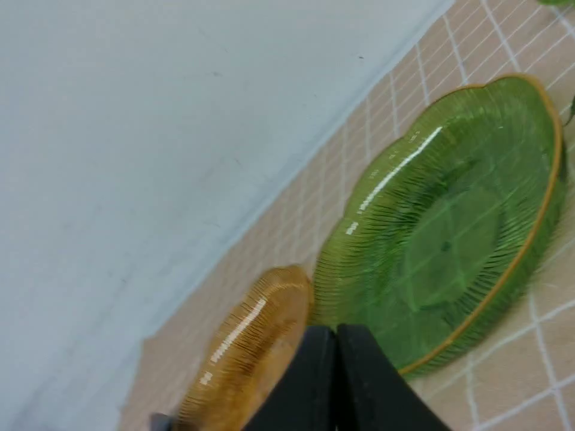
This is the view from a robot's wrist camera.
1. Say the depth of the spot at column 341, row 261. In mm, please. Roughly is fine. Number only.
504
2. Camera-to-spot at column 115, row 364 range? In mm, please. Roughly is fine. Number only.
1127
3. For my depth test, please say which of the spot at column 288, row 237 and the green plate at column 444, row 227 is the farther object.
spot at column 288, row 237
